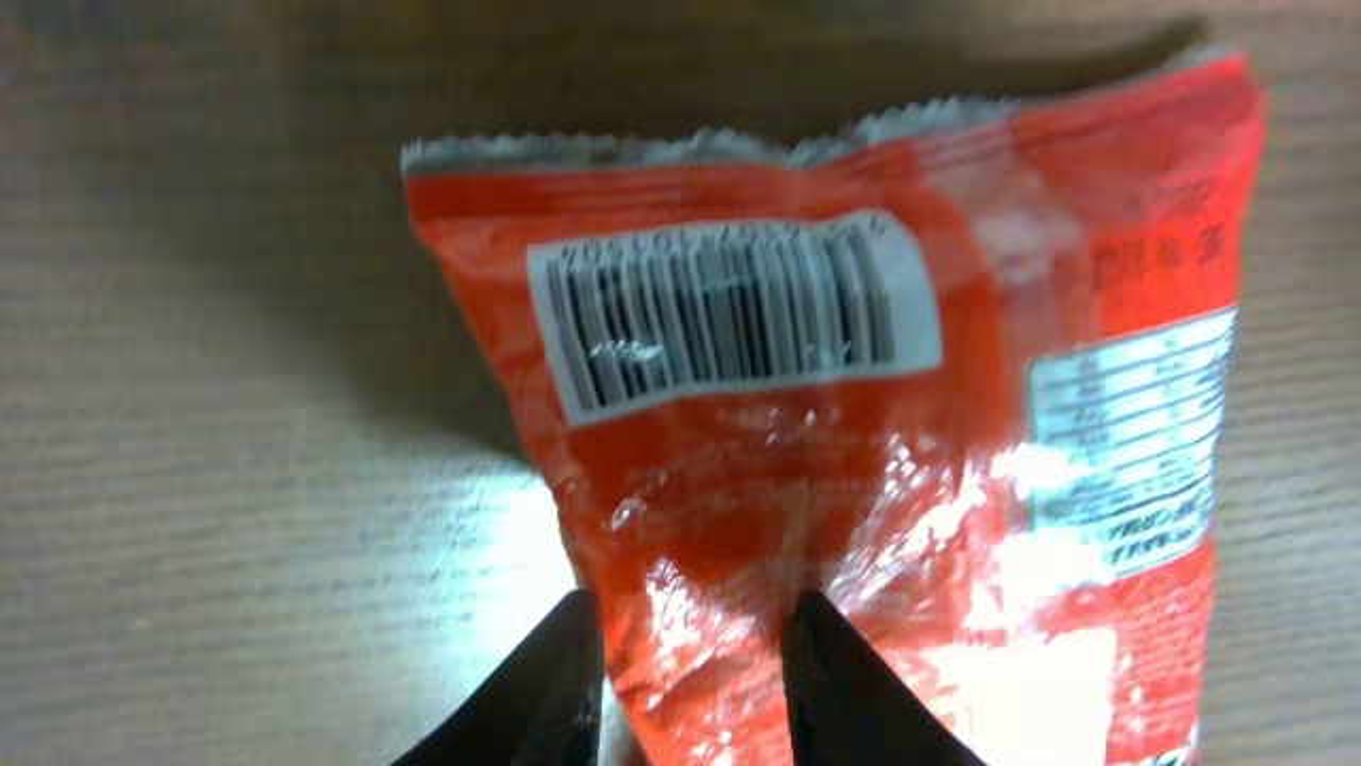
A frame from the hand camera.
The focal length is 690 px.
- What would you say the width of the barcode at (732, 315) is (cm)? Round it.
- It measures about 2 centimetres.
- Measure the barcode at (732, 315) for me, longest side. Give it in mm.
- 45 millimetres or so.
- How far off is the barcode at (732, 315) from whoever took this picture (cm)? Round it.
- Maybe 8 centimetres.
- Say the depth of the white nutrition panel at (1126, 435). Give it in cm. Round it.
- Around 9 centimetres.
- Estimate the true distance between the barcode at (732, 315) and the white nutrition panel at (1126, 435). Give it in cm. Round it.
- ~5 centimetres
